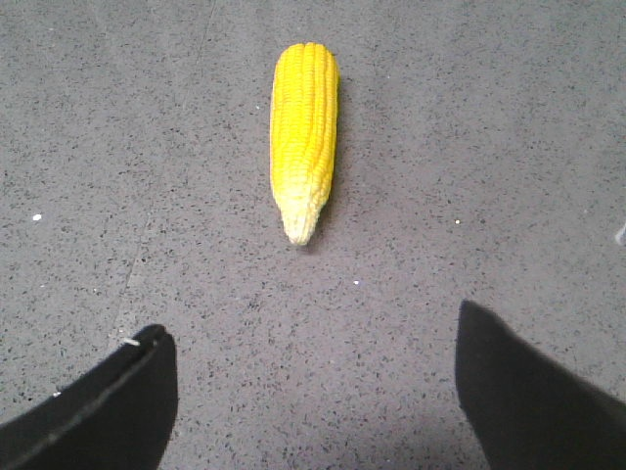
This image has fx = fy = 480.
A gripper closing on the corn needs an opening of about 4.5 cm.
